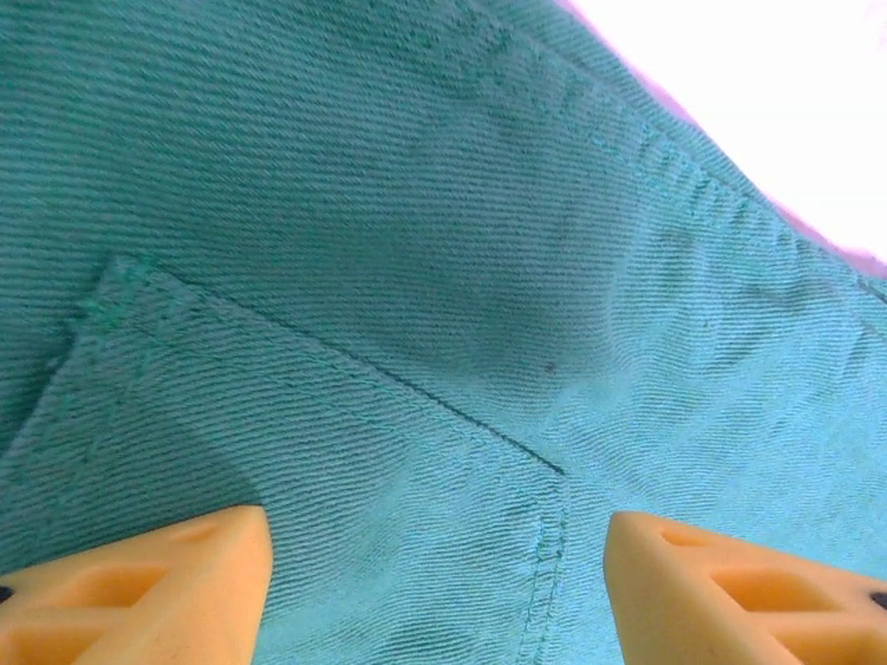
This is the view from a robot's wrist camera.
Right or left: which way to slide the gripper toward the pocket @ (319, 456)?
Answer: left
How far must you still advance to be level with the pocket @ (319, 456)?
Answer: roughly 5 mm
